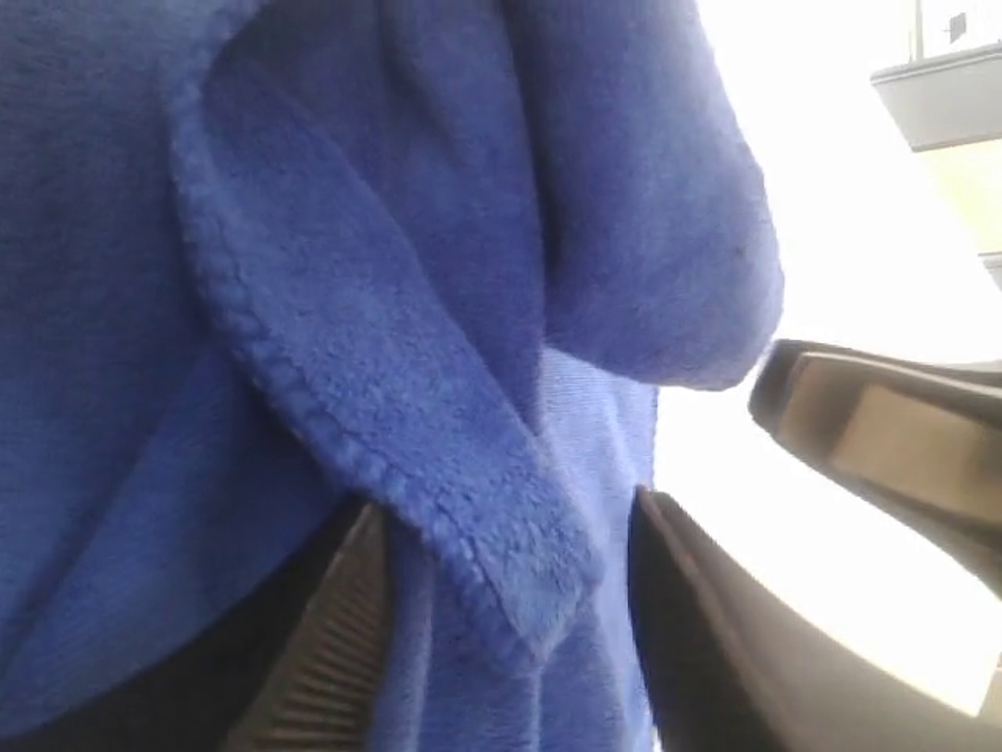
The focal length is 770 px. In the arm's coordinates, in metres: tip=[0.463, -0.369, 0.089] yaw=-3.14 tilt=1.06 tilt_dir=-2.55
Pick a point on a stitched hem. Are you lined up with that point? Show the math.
Stitched hem: at (468, 539)
Spot straight below the gripper: (489, 545)
Gap right in the picture: about -0.005 m
Gap up in the picture: about 0.002 m
Picture right, in the arm's axes = (cos(yaw), sin(yaw)) = (cos(-3.14), sin(-3.14)) = (-1.000, -0.002)
Picture up, in the arm's axes = (-sin(yaw), cos(yaw)) = (0.002, -1.000)
Move = gap right * picture right + gap up * picture up = -0.005 * (-1.000, -0.002) + 0.002 * (0.002, -1.000) = (0.005, -0.002) m
New position = tip + move = (0.463, -0.369) + (0.005, -0.002) = (0.468, -0.371) m
Distance to move = sqrt(0.005^2 + (-0.002)^2) = 0.005 m
Lined up (within 0.02 m)? 0.005 < 0.02, so yes
